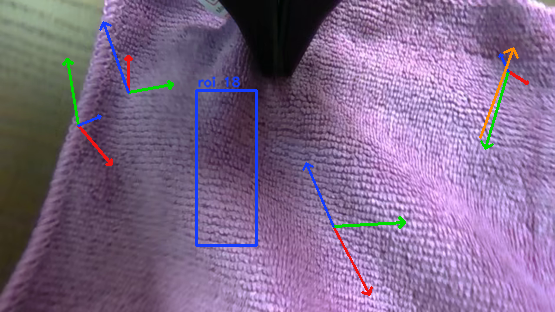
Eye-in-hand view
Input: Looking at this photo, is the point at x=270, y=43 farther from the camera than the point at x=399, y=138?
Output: No.
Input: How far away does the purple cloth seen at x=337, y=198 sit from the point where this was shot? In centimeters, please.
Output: 8.6 centimeters.
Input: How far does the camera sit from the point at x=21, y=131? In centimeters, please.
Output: 9.4 centimeters.
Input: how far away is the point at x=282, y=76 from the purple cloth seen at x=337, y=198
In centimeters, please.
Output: 4.2 centimeters.
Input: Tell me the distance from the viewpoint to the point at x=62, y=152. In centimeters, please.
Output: 8.8 centimeters.
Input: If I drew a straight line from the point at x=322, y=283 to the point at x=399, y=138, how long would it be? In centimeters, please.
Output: 5.1 centimeters.
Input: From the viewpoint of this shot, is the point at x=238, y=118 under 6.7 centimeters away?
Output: No.
